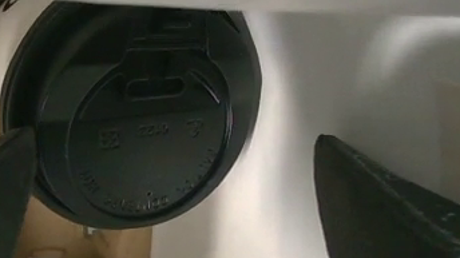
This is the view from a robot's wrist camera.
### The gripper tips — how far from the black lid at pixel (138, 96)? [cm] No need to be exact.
2 cm

